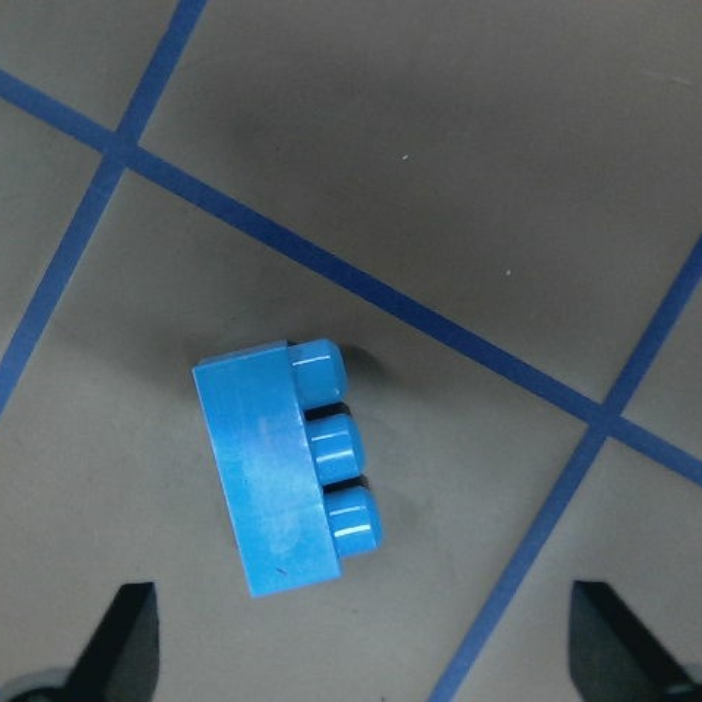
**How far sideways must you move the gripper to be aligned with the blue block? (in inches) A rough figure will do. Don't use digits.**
left one inch

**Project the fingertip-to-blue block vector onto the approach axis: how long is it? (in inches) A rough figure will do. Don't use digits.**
four inches

